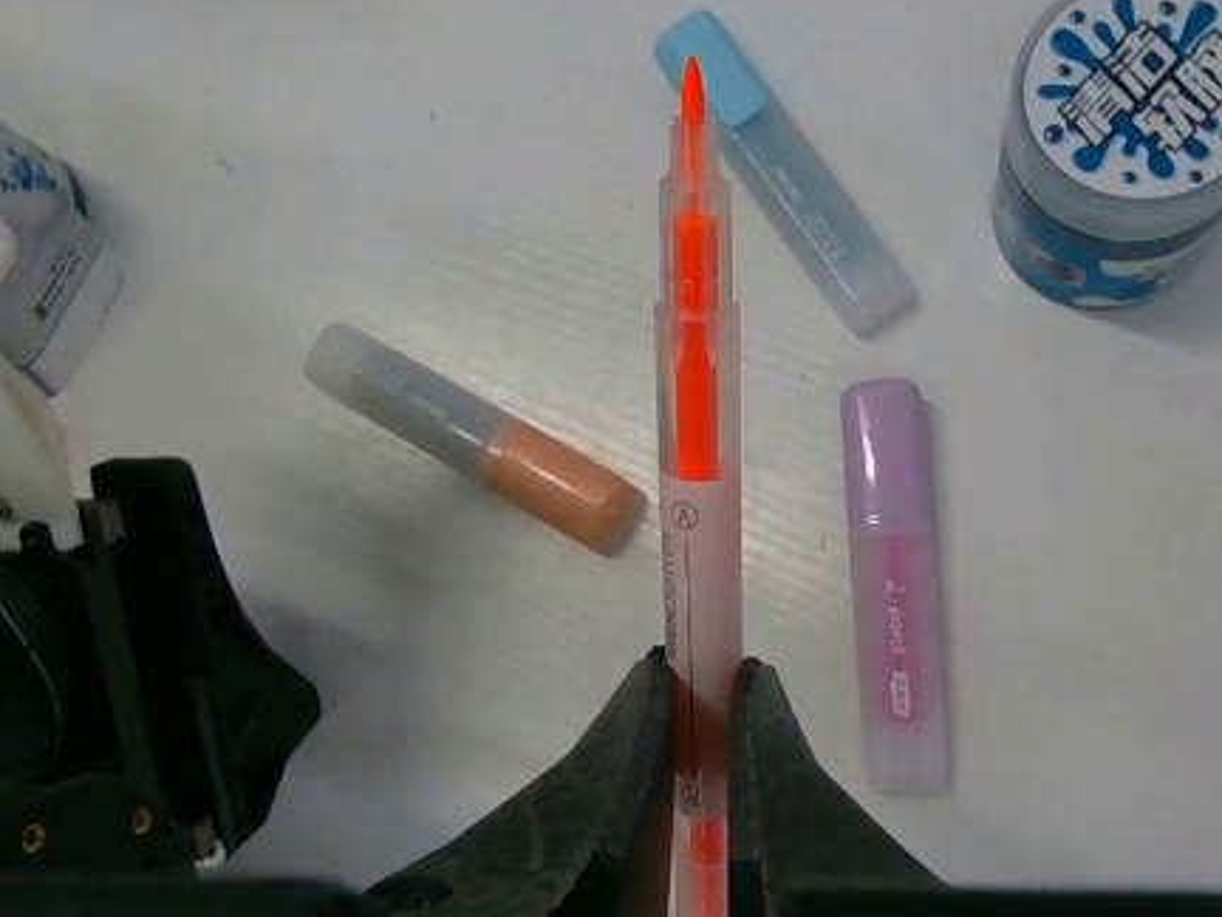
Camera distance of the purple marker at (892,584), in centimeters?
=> 31.4 centimeters
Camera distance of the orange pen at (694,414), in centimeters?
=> 13.1 centimeters
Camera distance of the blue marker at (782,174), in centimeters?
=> 33.8 centimeters
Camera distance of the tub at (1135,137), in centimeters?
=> 26.5 centimeters
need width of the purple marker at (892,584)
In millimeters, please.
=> 25 millimeters
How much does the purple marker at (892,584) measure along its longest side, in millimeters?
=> 119 millimeters
